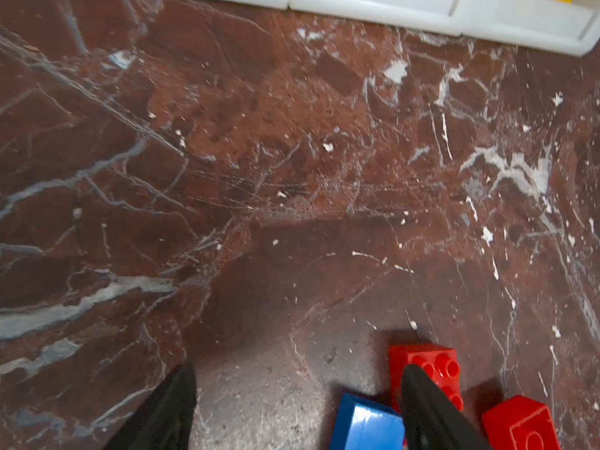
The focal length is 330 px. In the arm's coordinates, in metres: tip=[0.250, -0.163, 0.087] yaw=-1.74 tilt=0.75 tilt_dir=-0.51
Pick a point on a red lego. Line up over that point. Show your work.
Red lego: at (517, 421)
Spot straight below the gripper: (247, 338)
Gap right in the picture: about 0.149 m
Gap up in the picture: about -0.047 m
Picture right, in the arm's axes = (cos(yaw), sin(yaw)) = (cos(-1.74), sin(-1.74)) = (-0.168, -0.986)
Picture up, in the arm's axes = (-sin(yaw), cos(yaw)) = (0.986, -0.168)
Move = gap right * picture right + gap up * picture up = 0.149 * (-0.168, -0.986) + (-0.047) * (0.986, -0.168) = (-0.071, -0.139) m
Target = tip + move = (0.250, -0.163) + (-0.071, -0.139) = (0.179, -0.302) m
Length of the move = sqrt((-0.071)^2 + (-0.139)^2) = 0.156 m
Lined up to begin with (within 0.02 m)? 0.156 >= 0.02, so no
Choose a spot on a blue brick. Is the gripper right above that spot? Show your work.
Blue brick: at (365, 449)
Spot straight below the gripper: (247, 338)
Gap right in the picture: about 0.058 m
Gap up in the picture: about -0.050 m
Picture right, in the arm's axes = (cos(yaw), sin(yaw)) = (cos(-1.74), sin(-1.74)) = (-0.168, -0.986)
Picture up, in the arm's axes = (-sin(yaw), cos(yaw)) = (0.986, -0.168)
Move = gap right * picture right + gap up * picture up = 0.058 * (-0.168, -0.986) + (-0.050) * (0.986, -0.168) = (-0.059, -0.049) m
Target = tip + move = (0.250, -0.163) + (-0.059, -0.049) = (0.191, -0.212) m
Length of the move = sqrt((-0.059)^2 + (-0.049)^2) = 0.077 m
Lined up (within 0.02 m)? 0.077 >= 0.02, so no
